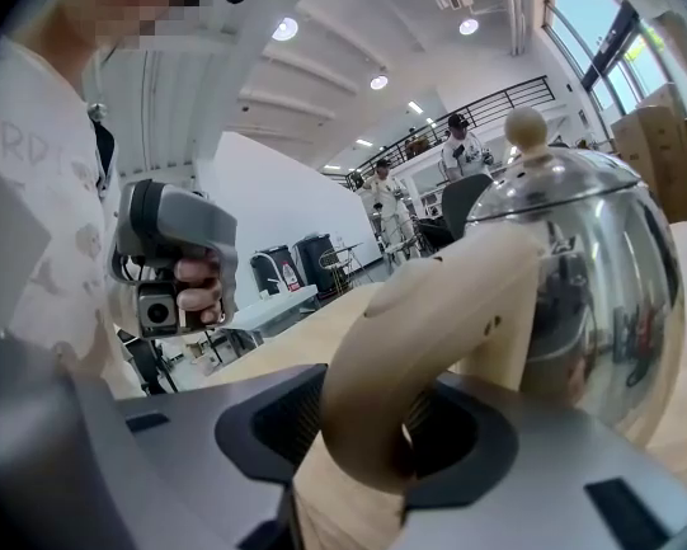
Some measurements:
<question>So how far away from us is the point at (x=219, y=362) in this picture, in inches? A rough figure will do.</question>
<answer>Depth: 110 in.</answer>
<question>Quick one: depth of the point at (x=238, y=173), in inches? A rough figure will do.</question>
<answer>It's about 105 in away.</answer>
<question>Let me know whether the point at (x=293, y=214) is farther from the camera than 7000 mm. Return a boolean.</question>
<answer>False</answer>
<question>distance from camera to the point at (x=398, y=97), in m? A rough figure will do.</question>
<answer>Roughly 4.01 m from the viewpoint.</answer>
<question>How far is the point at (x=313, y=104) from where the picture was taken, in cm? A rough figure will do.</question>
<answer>I'd say 443 cm.</answer>
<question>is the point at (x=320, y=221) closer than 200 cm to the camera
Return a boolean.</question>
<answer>False</answer>
